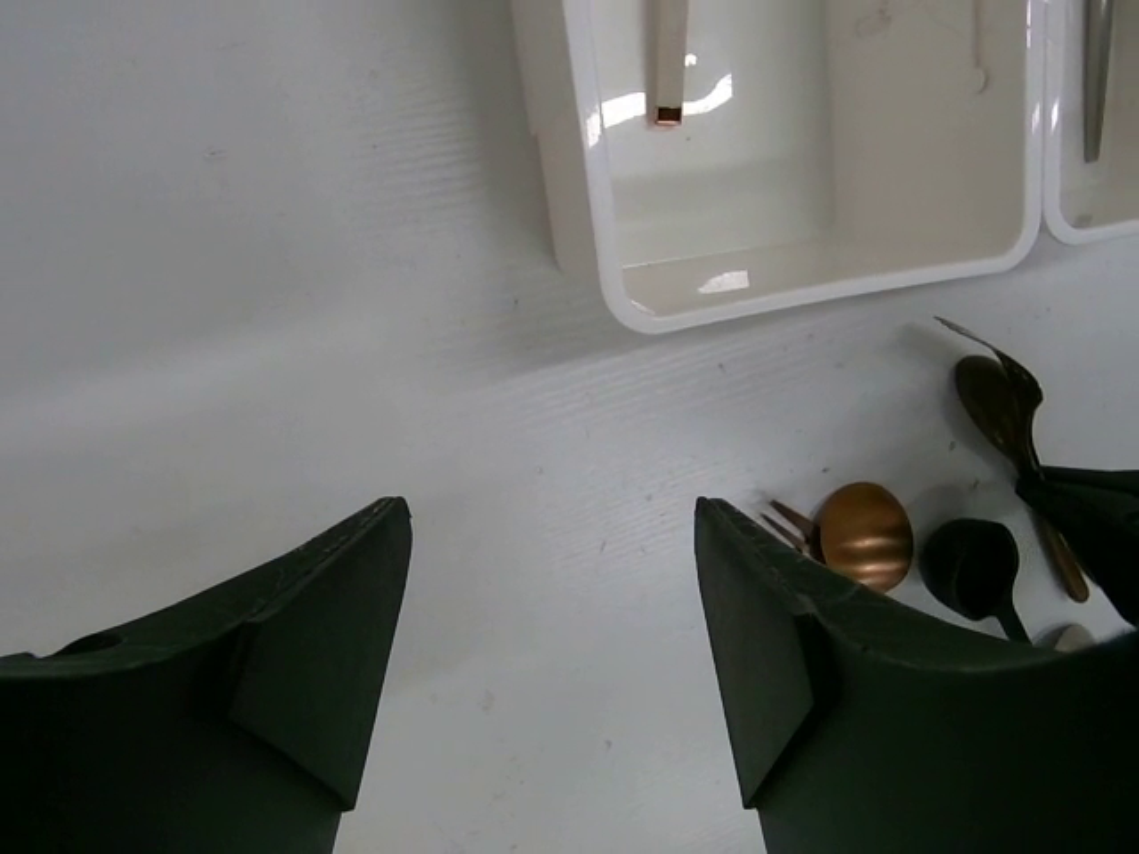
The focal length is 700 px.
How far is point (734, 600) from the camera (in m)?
0.111
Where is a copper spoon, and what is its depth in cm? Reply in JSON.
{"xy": [865, 532], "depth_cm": 32.3}
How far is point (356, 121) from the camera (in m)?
0.243
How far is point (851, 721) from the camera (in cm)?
6.5
